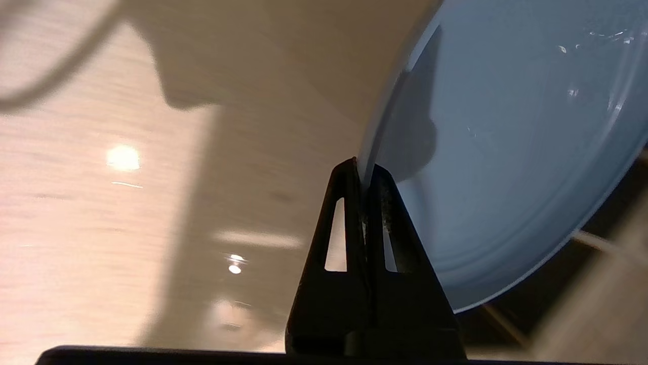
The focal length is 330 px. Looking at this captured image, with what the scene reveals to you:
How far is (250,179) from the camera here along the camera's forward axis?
19.8 centimetres

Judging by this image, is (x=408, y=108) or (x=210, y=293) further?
(x=210, y=293)

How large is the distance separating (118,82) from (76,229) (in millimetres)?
79

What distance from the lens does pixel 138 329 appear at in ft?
0.686

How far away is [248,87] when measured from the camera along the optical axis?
17.3 centimetres

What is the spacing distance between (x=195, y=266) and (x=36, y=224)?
8.3 cm

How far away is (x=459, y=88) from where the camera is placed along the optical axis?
140mm

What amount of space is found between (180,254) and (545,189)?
22.7 centimetres

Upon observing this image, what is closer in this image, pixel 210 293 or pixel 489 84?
pixel 489 84

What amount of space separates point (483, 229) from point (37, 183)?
23.4 cm

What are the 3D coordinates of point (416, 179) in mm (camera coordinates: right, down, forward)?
(44, -4, 158)

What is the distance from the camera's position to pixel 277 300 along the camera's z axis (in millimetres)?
251

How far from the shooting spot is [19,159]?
0.467 feet

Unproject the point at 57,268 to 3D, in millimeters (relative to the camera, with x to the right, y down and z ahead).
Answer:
(-140, 42, 171)

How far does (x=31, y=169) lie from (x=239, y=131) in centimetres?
9.4

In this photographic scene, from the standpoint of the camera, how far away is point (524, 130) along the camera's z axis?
171 millimetres

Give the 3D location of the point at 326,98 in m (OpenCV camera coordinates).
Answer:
(0.001, -0.054, 0.197)

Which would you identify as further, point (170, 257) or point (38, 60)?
point (170, 257)

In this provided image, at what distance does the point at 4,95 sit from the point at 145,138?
0.052 meters

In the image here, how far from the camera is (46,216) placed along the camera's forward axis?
157mm

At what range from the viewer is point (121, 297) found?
0.195m
